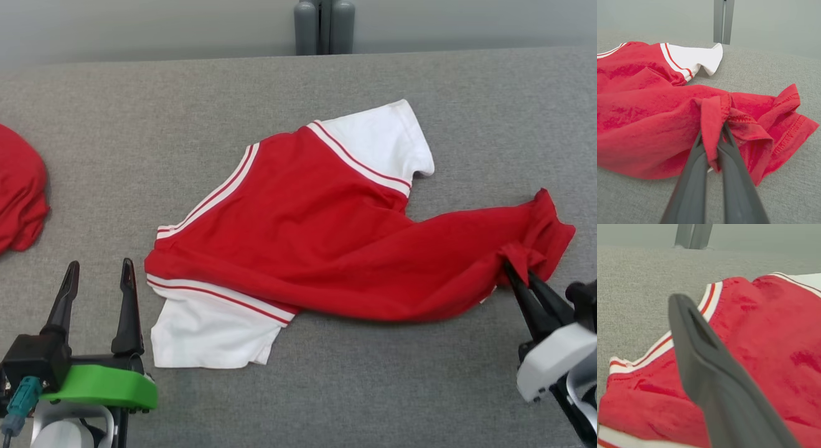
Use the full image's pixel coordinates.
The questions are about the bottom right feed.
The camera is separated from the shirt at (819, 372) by 28.5 cm.
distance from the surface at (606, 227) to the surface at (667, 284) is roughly 40.6 cm
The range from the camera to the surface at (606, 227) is 67.3 cm.
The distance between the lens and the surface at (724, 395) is 7.9 cm.
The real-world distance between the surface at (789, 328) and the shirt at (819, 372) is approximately 4.0 cm.
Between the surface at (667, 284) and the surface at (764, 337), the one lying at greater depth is the surface at (667, 284).
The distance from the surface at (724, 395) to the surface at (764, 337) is 21.5 cm.
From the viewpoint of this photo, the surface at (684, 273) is 38.1 cm away.
